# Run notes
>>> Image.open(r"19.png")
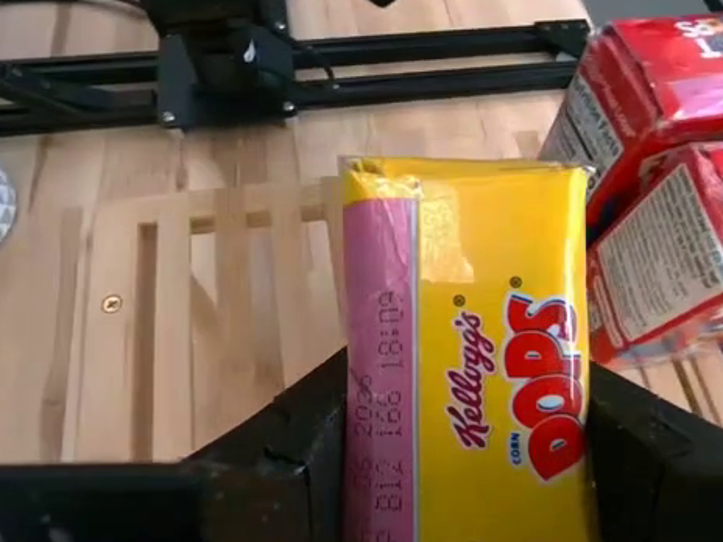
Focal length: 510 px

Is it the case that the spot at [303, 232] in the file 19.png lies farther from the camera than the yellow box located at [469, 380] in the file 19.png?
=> yes
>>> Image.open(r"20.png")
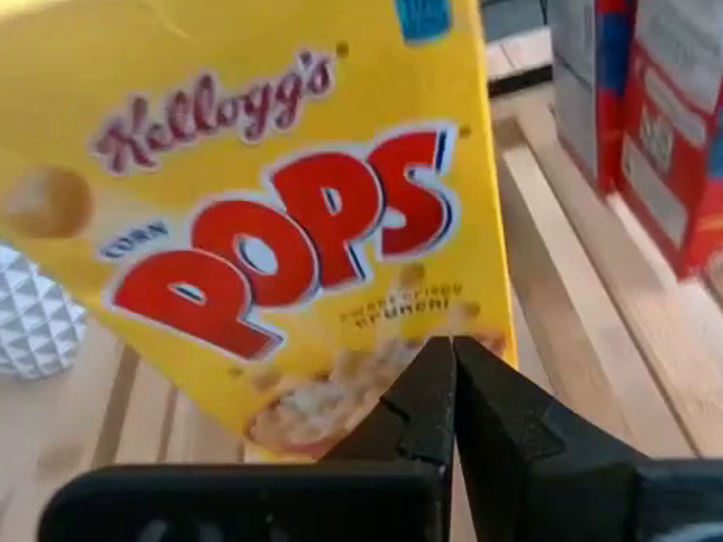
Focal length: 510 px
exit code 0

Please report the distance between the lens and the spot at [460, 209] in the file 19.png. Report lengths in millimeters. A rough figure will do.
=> 75 mm
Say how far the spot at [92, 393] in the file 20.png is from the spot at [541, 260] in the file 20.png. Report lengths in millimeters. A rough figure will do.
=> 163 mm
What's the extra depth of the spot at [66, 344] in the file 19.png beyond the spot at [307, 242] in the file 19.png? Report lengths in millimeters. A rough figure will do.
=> 152 mm
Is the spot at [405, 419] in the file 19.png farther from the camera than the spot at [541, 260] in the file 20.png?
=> no
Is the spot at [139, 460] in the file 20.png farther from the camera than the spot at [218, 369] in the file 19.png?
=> no
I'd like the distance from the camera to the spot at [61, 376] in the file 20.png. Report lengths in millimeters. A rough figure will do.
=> 446 mm
